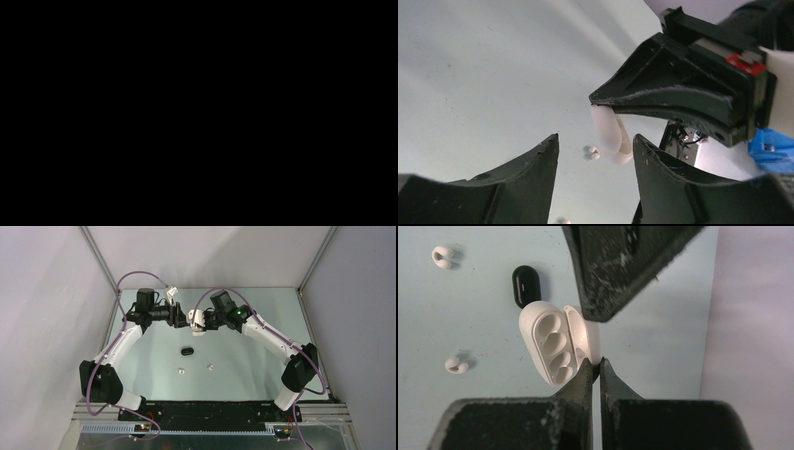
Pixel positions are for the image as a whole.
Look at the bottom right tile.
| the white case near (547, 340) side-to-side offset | 30 mm left |
